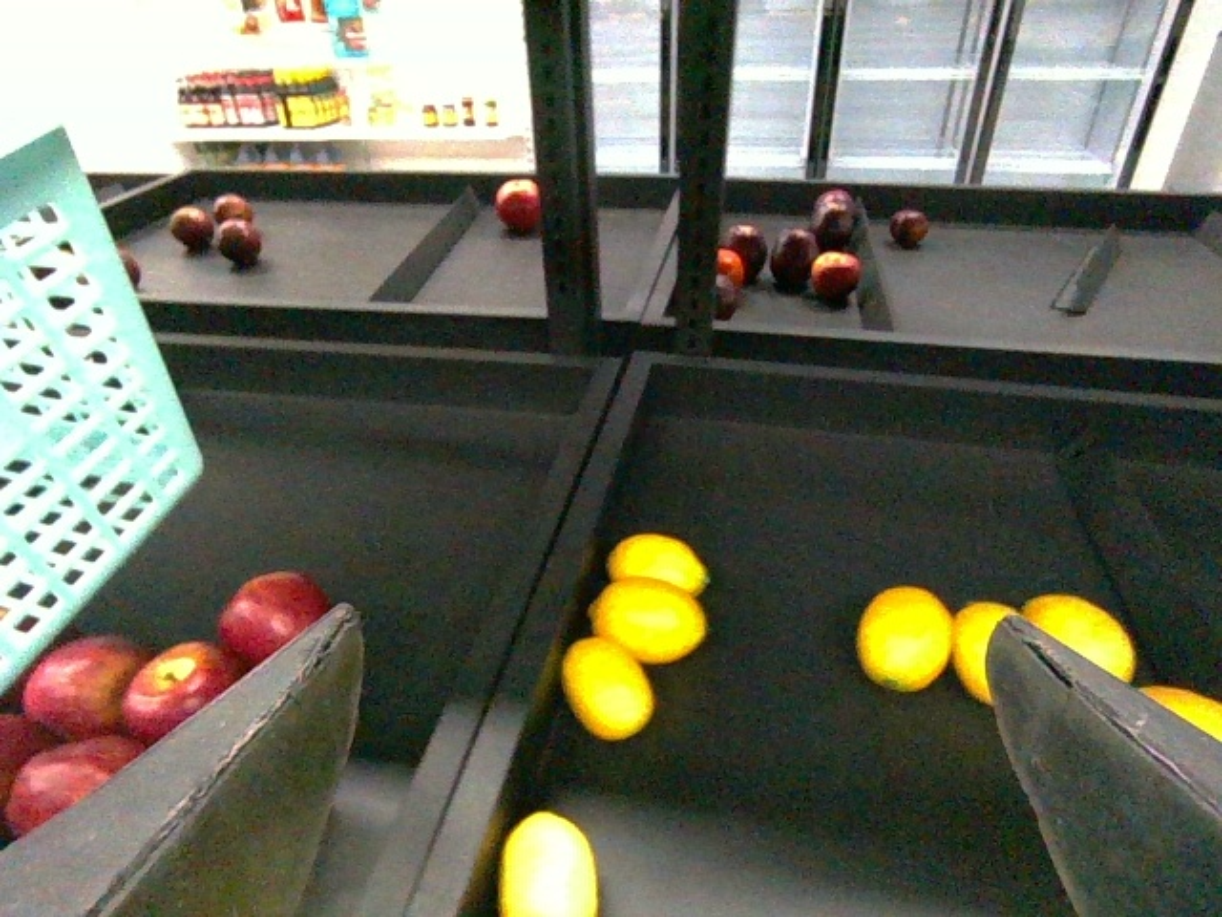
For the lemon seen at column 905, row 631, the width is 6.8 cm.
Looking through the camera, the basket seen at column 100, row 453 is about 37.7 cm away.
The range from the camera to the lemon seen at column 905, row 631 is 57.5 cm.
